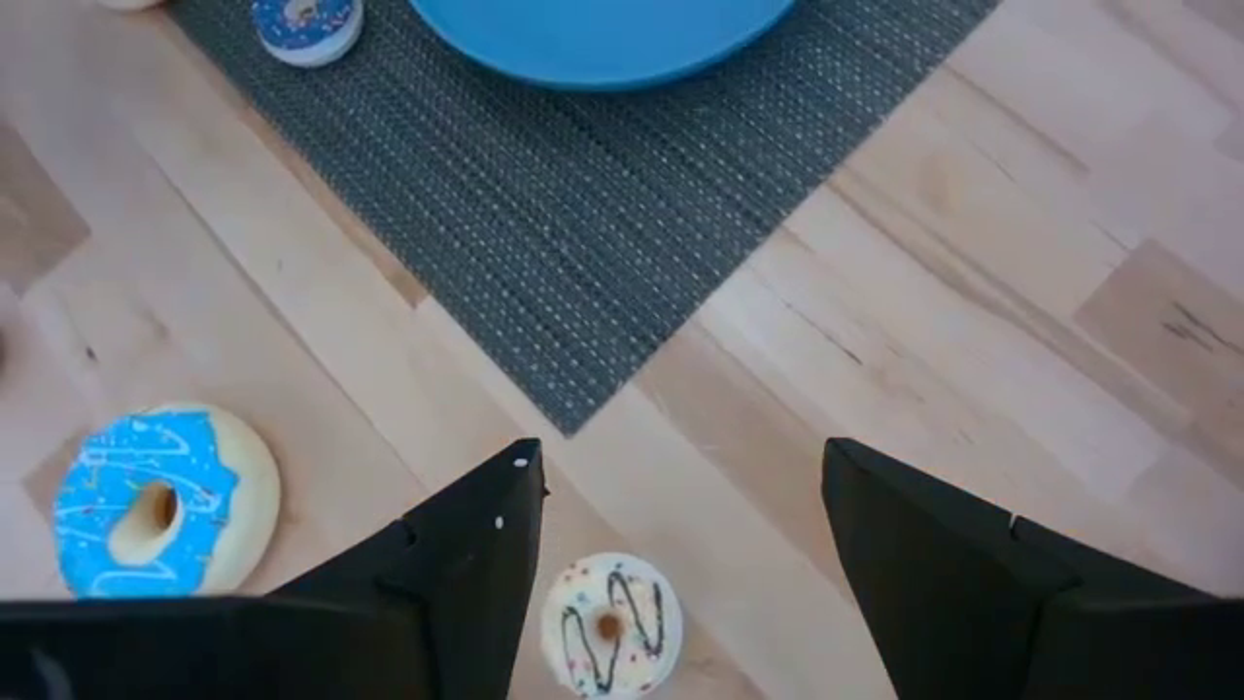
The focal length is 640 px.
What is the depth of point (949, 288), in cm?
24.1
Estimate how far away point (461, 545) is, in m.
0.069
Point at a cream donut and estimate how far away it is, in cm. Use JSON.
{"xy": [611, 615], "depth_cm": 22.3}
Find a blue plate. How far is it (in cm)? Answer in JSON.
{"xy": [576, 45], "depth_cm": 26.6}
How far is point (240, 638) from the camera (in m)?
0.036
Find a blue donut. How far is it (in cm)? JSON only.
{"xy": [158, 446], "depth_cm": 23.7}
